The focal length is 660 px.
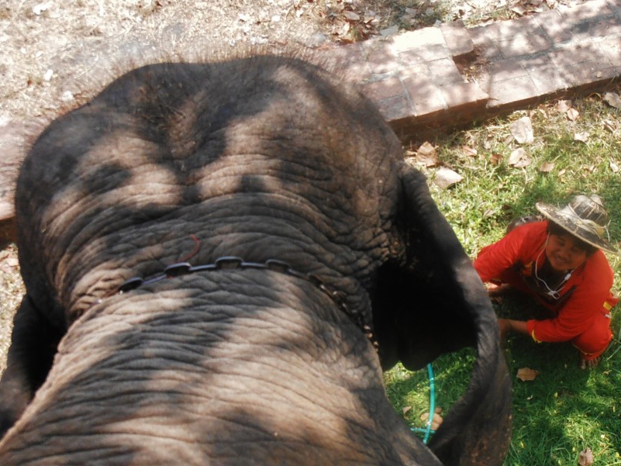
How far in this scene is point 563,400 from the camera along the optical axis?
431 centimetres

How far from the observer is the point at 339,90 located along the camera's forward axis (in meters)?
2.30

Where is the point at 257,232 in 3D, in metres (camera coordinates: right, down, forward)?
(-0.16, 0.00, 2.06)

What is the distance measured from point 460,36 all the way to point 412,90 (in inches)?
30.5

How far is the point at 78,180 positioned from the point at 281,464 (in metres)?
1.11

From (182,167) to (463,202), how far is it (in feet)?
11.2

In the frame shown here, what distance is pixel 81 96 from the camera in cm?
254

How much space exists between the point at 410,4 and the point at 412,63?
1023 millimetres

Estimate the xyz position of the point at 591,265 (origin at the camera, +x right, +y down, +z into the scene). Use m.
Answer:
(1.73, 0.20, 3.99)

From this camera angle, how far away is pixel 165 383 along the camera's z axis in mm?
1688

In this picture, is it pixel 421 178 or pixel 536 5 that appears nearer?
pixel 421 178

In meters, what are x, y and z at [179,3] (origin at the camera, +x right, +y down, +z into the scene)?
(-1.21, -2.13, 6.21)

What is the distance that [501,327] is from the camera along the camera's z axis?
176 inches

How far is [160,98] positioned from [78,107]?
321 mm

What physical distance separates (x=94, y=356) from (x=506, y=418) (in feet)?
4.33

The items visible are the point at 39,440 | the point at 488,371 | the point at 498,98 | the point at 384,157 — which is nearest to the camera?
the point at 39,440

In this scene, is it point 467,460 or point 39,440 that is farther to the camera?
point 467,460

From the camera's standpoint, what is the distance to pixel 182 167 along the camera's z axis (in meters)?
2.13

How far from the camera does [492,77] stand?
5.55m

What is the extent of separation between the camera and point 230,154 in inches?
82.8

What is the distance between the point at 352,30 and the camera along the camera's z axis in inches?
236

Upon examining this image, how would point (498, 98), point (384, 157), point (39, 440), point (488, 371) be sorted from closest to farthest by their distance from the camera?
point (39, 440)
point (488, 371)
point (384, 157)
point (498, 98)

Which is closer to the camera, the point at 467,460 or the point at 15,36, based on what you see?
the point at 467,460
